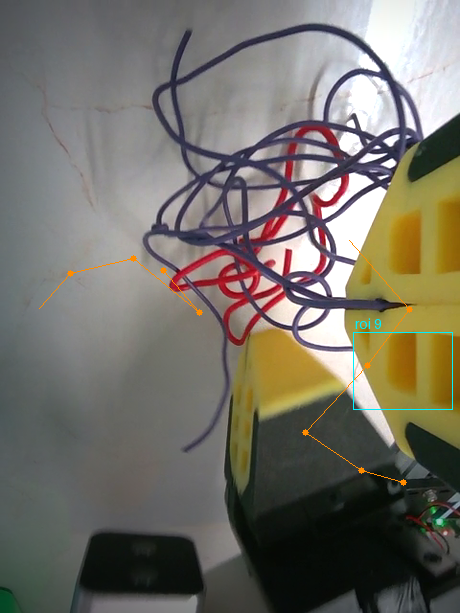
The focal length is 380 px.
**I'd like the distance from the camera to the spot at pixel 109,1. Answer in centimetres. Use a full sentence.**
The camera's distance to the spot at pixel 109,1 comes out to 11.0 centimeters.

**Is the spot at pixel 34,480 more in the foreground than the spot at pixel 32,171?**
no

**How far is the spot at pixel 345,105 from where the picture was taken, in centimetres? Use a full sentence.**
By my estimate, the spot at pixel 345,105 is 13.7 centimeters from the camera.

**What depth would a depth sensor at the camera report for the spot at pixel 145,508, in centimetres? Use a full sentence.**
By my estimate, the spot at pixel 145,508 is 33.6 centimeters from the camera.

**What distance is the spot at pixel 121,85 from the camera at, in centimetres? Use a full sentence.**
Looking through the camera, the spot at pixel 121,85 is about 12.4 centimeters away.

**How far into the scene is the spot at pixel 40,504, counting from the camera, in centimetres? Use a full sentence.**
The camera is separated from the spot at pixel 40,504 by 30.8 centimeters.

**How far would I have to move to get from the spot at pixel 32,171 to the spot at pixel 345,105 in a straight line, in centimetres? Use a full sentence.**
Between the spot at pixel 32,171 and the spot at pixel 345,105, the distance is 11.8 centimeters.

